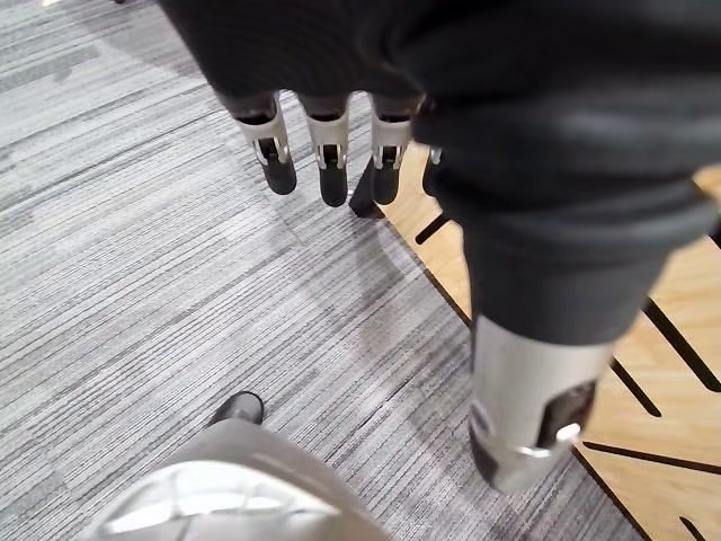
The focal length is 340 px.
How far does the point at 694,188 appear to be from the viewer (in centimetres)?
6.4

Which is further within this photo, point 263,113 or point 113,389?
point 113,389

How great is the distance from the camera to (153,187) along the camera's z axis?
0.596 meters

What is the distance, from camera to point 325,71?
7.4 cm

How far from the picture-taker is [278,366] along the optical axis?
1.818ft

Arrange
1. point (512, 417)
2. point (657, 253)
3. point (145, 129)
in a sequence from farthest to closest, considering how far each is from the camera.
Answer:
1. point (145, 129)
2. point (512, 417)
3. point (657, 253)

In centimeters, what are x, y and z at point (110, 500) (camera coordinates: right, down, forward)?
(-34.6, 29.4, 45.3)

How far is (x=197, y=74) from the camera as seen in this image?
2.257ft

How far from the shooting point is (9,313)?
48.8 cm

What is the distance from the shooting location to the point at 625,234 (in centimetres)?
6.0

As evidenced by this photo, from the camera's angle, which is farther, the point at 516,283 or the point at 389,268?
the point at 389,268

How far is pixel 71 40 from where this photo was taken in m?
0.651

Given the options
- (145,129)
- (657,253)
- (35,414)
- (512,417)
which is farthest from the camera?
(145,129)

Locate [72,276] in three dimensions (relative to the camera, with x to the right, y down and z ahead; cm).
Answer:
(-45.6, -0.6, 52.3)

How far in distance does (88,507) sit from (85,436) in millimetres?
90

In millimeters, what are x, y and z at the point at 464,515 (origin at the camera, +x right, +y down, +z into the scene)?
(154, 380, 554)

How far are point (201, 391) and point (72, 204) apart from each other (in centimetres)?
37.3

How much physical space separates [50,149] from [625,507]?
1.166 meters

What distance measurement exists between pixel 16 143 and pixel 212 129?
312 mm

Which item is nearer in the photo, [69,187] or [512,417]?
[512,417]

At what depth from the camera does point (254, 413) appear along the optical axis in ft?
1.679

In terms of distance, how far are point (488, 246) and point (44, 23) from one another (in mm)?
1012

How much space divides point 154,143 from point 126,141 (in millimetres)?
45
